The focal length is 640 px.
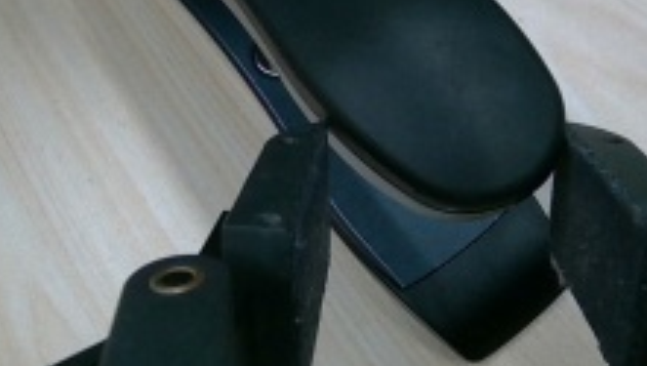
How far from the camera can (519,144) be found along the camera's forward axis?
0.315 feet

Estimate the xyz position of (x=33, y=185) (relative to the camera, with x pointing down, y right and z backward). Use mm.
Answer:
(0, -96, -223)

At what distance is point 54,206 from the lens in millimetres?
219

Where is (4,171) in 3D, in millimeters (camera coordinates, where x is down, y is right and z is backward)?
(-4, -107, -227)

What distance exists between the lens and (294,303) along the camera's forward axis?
77mm

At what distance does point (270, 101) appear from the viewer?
208 millimetres

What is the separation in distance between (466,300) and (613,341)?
96mm

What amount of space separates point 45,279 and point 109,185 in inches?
1.36

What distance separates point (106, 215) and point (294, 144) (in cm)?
13.4

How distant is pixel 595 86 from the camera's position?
193 mm

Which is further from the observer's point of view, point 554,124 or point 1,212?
point 1,212

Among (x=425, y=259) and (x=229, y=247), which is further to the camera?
(x=425, y=259)

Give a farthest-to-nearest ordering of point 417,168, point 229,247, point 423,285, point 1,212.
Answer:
point 1,212, point 423,285, point 417,168, point 229,247

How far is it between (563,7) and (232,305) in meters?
0.18

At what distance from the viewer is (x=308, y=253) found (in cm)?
8.4

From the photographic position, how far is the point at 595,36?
19.8cm

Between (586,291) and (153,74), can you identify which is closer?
(586,291)

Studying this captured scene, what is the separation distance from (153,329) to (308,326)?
25 millimetres

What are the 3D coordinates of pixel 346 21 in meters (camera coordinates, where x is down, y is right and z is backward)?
(-0.030, 0.005, -0.115)

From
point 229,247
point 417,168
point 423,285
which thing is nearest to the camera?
point 229,247

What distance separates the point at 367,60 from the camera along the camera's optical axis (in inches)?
4.29

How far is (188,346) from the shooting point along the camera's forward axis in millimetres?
63

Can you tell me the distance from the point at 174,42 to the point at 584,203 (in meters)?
0.18
